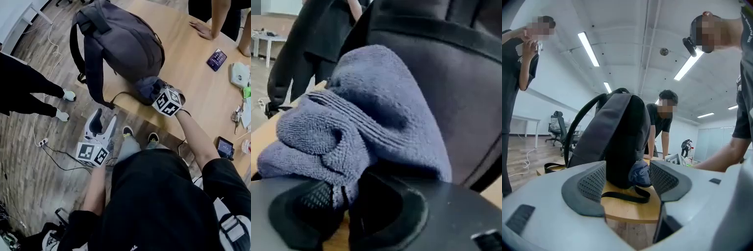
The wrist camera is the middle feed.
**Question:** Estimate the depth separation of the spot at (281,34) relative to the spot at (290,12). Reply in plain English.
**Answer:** Roughly 0.29 meters farther from the camera.

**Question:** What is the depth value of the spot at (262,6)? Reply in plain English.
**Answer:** Depth: 1.53 meters.

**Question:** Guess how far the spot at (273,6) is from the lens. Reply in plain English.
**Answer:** The camera is 1.64 meters from the spot at (273,6).

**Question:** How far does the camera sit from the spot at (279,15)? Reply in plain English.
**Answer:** I'd estimate 1.84 meters.

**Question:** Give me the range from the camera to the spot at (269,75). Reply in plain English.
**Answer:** The spot at (269,75) sits about 1.81 meters away.

